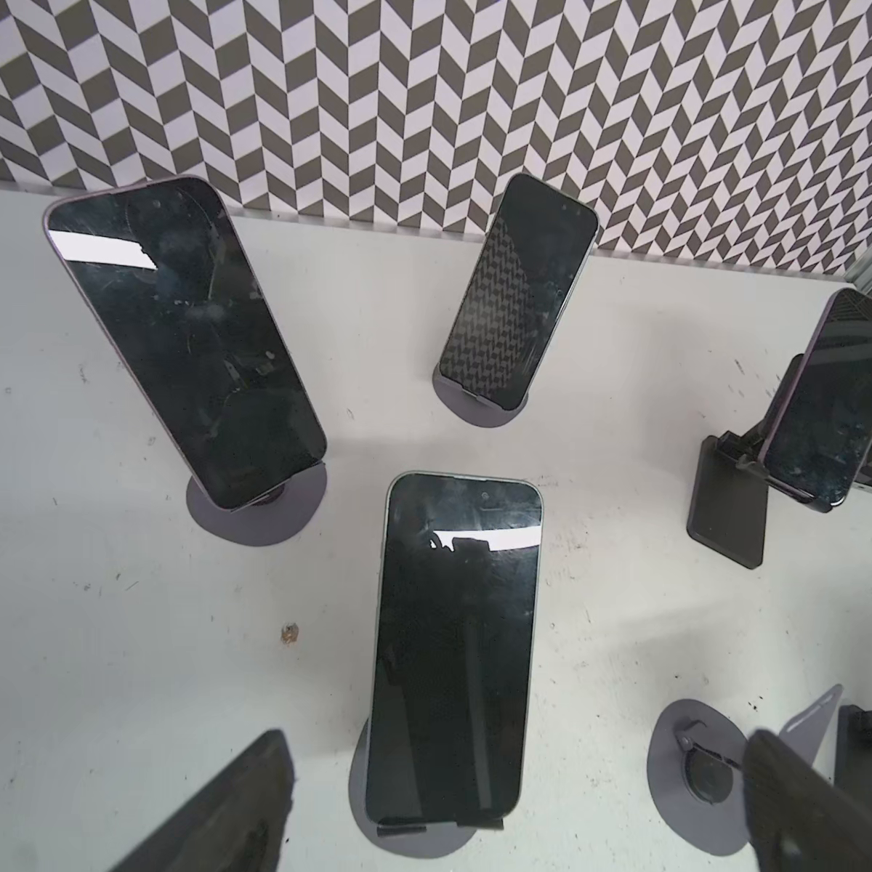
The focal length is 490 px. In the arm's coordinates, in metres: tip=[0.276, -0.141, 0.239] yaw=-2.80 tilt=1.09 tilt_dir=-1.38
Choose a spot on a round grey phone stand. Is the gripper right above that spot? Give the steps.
Round grey phone stand: at (267, 522)
Where the gripper would land: (385, 793)
Offset right in the picture ≈ -0.097 m
Offset up in the picture ≈ 0.145 m
Picture right, in the arm's axes = (cos(yaw), sin(yaw)) = (cos(-2.80), sin(-2.80)) = (-0.942, -0.335)
Picture up, in the arm's axes = (-sin(yaw), cos(yaw)) = (0.335, -0.942)
Move = offset right × picture right + offset up × picture up = -0.097 × (-0.942, -0.335) + 0.145 × (0.335, -0.942) = (0.140, -0.104) m
New position = tip + move = (0.276, -0.141) + (0.140, -0.104) = (0.416, -0.245) m
Length of the move = √(0.140² + (-0.104)²) = 0.174 m
Lined up (within 0.02 m)? 0.174 ≥ 0.02, so no
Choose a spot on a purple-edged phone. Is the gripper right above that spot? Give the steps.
Purple-edged phone: at (819, 437)
Where the gripper would land: (385, 793)
Offset right in the picture ≈ 0.292 m
Offset up in the picture ≈ 0.213 m
Picture right, in the arm's axes = (cos(yaw), sin(yaw)) = (cos(-2.80), sin(-2.80)) = (-0.942, -0.335)
Picture up, in the arm's axes = (-sin(yaw), cos(yaw)) = (0.335, -0.942)
Move = offset right × picture right + offset up × picture up = 0.292 × (-0.942, -0.335) + 0.213 × (0.335, -0.942) = (-0.204, -0.298) m
New position = tip + move = (0.276, -0.141) + (-0.204, -0.298) = (0.072, -0.439) m
Length of the move = √((-0.204)² + (-0.298)²) = 0.361 m
Lined up (within 0.02 m)? 0.361 ≥ 0.02, so no
